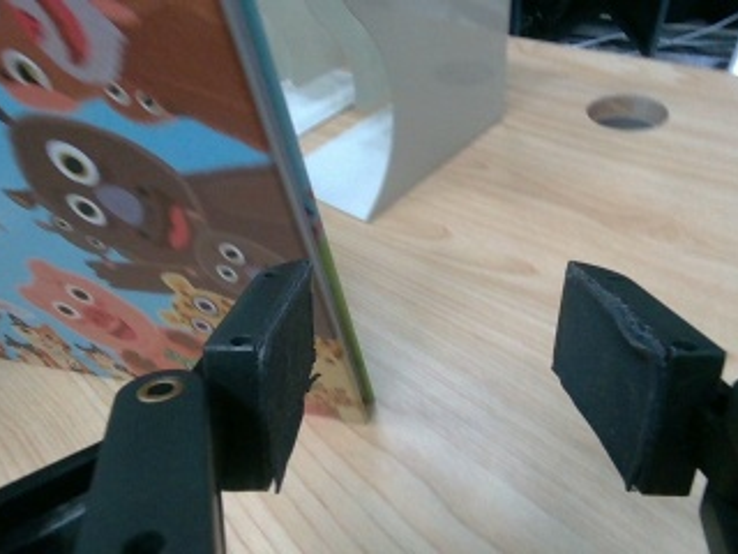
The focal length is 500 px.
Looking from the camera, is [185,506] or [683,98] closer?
[185,506]

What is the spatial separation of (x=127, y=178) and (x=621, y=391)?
127 millimetres

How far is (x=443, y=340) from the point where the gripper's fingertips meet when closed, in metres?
0.103

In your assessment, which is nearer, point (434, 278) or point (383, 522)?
point (383, 522)

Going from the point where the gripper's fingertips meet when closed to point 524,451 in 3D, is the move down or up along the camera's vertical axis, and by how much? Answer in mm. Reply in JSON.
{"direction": "down", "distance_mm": 54}

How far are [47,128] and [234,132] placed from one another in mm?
69

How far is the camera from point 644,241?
23.4cm

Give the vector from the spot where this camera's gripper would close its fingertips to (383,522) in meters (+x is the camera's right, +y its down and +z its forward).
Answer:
(-0.008, 0.074, 0.052)

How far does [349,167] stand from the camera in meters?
0.318

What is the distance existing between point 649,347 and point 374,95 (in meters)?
0.305

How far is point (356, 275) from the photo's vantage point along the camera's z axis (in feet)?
0.812

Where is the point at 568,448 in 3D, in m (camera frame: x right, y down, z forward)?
(0.069, 0.059, 0.171)

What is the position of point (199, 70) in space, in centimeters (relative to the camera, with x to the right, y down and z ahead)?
(-2.9, -3.6, 8.8)

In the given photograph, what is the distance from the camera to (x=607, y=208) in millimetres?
254

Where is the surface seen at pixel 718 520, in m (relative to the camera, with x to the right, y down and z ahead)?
(0.045, 0.031, 0.062)

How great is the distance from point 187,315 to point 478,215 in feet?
0.520

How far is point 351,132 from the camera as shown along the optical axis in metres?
0.349

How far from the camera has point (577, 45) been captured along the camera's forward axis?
5.833 feet

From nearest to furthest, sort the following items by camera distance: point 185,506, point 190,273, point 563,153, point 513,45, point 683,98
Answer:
point 185,506, point 190,273, point 563,153, point 683,98, point 513,45

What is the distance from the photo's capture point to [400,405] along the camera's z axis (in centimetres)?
19.3

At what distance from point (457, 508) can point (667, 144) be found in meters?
0.246

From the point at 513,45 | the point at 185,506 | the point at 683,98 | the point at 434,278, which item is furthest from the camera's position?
the point at 513,45

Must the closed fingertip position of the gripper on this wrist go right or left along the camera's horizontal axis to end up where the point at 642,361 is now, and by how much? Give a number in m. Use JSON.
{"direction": "right", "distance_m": 0.026}

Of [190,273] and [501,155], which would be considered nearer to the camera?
[190,273]

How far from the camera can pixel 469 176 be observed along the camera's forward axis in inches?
11.51

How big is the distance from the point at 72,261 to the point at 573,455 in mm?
181

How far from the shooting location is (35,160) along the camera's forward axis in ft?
0.462
